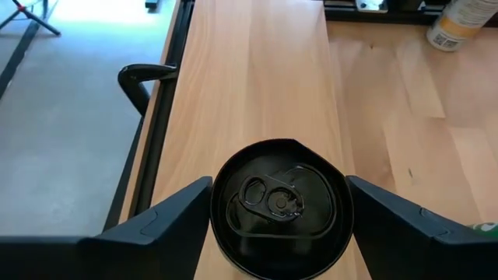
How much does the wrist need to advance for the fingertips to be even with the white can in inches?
approximately 11.8 inches
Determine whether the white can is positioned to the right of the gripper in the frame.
yes
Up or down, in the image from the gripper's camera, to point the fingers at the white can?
up
